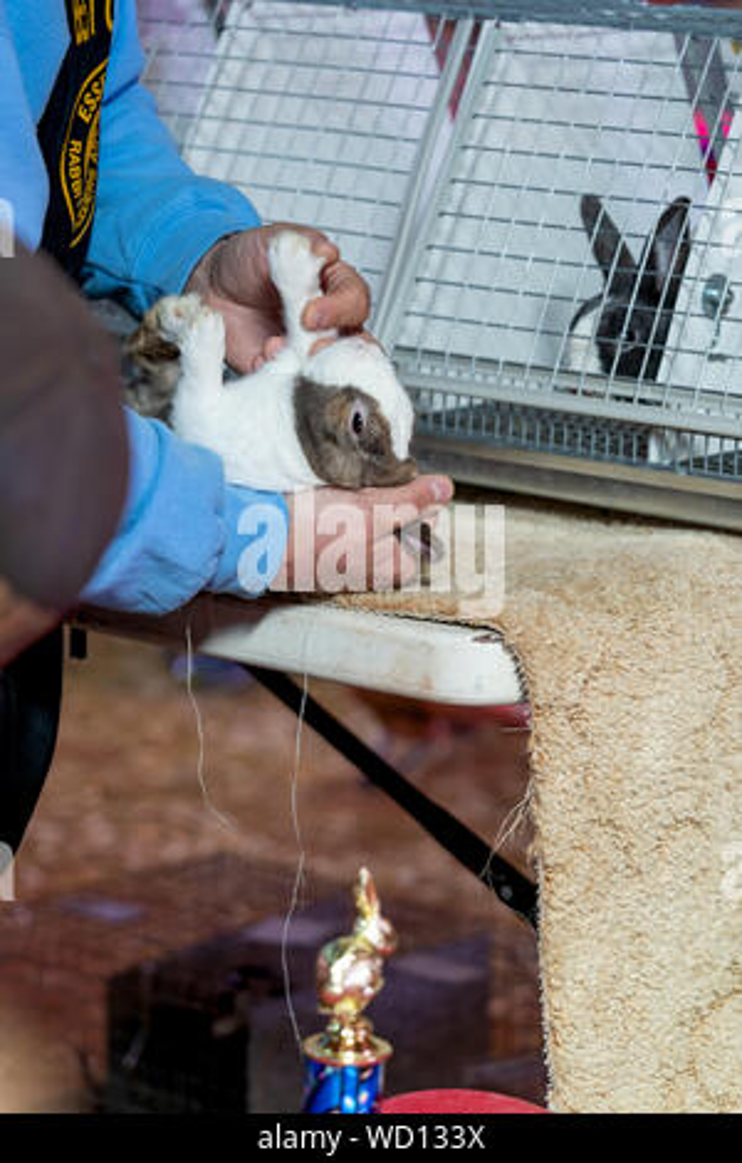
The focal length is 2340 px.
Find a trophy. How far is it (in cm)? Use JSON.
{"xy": [347, 1023], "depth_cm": 192.0}
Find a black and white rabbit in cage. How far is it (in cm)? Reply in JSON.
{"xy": [631, 305], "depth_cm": 242.8}
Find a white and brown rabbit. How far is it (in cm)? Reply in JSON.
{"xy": [280, 397], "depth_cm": 219.5}
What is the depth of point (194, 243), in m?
2.420
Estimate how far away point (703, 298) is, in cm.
246.2
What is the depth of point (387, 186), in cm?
269.7
